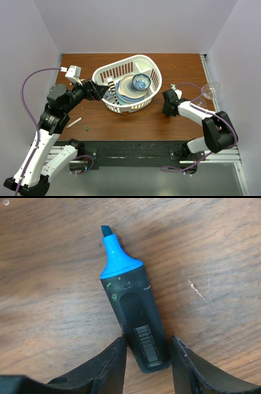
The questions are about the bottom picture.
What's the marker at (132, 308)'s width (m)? 0.026m.
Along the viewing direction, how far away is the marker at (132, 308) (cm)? 12.7cm.
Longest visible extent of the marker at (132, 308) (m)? 0.101m.
